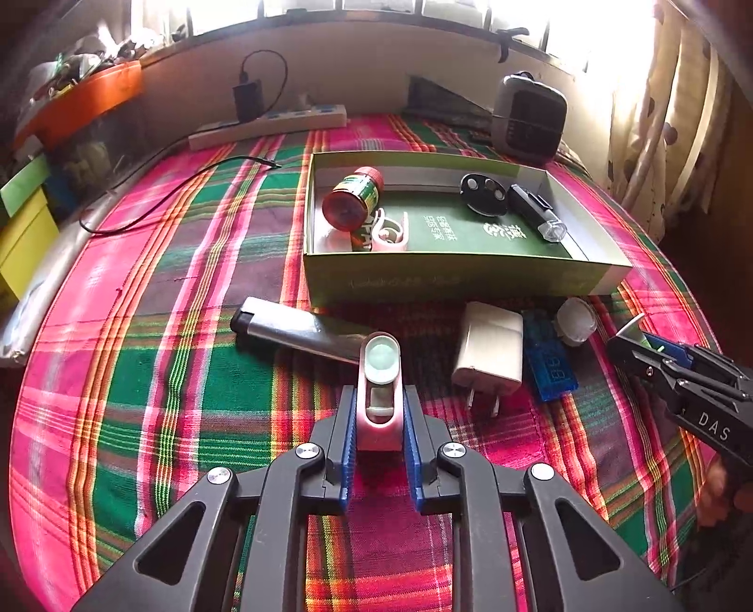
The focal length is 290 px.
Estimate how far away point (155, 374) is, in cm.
12.7
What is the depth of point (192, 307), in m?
0.156
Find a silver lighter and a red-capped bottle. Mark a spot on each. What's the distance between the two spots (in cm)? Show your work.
Silver lighter: pixel (301, 332), depth ≈ 13.6 cm
Red-capped bottle: pixel (354, 200), depth ≈ 17.5 cm
Offset across the image ≈ 8.5 cm
Depth offset = 17.5 − 13.6 = 3.9 cm
Straight-line distance = √(offset across the image² + depth offset²) = √(8.5² + 3.9²) = 9.4 cm
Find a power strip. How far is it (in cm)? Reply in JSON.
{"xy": [268, 127], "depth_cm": 34.6}
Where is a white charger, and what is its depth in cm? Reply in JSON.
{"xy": [490, 356], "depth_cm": 12.6}
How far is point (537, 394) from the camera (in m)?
0.134
